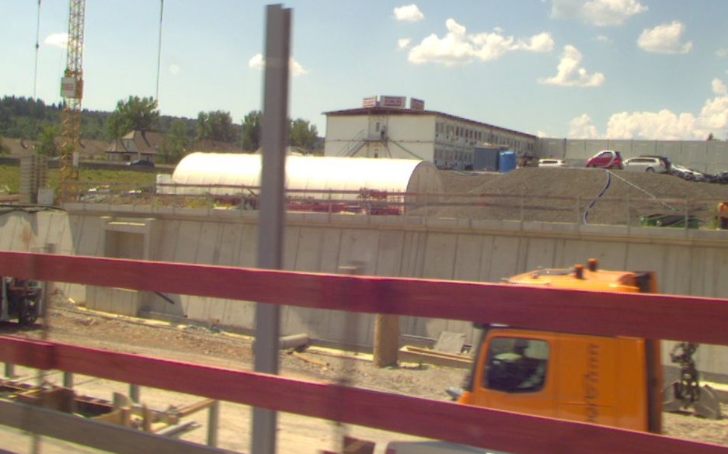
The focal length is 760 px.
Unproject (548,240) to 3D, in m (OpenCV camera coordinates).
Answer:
(6.90, 0.50, 28.98)

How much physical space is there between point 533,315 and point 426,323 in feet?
66.7

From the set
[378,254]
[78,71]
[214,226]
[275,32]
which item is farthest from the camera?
[78,71]

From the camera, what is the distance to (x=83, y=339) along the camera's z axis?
25.0m

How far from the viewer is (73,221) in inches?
1548

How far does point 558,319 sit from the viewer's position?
10.2m

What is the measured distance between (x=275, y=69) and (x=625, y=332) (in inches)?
214

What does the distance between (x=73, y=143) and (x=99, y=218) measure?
26.4 m

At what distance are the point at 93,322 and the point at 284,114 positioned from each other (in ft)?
86.4

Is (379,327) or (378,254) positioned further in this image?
(378,254)

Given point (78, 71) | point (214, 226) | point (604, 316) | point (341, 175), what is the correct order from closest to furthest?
point (604, 316) < point (214, 226) < point (78, 71) < point (341, 175)

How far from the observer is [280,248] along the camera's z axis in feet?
27.9

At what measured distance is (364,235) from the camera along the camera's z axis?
32280 mm

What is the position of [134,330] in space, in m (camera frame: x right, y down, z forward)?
(-9.03, 3.92, 30.02)

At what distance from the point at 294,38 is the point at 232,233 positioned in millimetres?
27055

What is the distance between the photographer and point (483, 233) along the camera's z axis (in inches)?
1191

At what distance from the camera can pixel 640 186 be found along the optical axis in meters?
55.9

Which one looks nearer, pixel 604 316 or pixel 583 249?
pixel 604 316

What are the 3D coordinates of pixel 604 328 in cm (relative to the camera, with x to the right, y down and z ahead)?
(307, 125, 995)

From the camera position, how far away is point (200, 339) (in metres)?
29.5

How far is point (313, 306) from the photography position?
107ft

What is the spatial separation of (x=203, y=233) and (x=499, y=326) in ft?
87.6

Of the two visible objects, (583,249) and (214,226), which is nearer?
(583,249)
